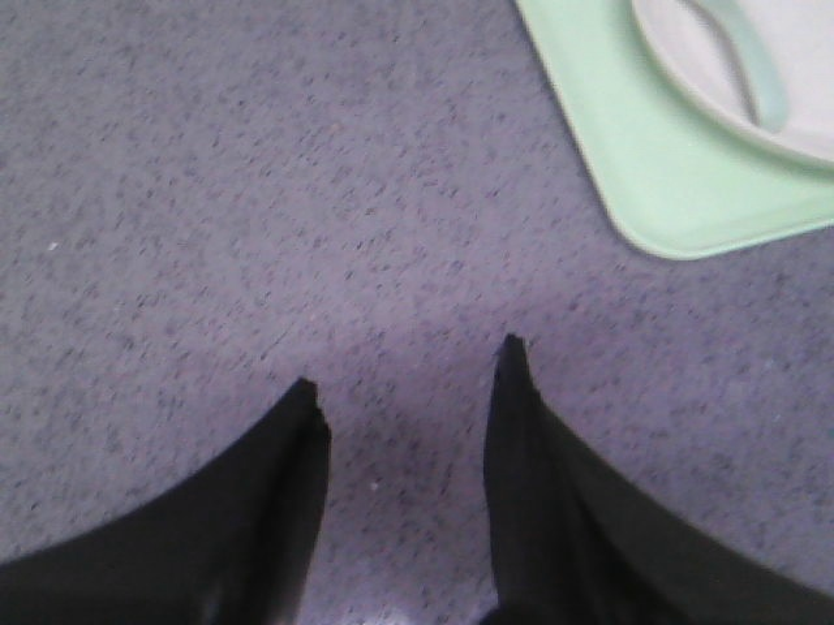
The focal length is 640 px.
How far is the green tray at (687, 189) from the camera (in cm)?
33.0
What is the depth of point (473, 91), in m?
0.356
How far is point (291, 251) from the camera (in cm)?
32.5
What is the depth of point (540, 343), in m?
0.302
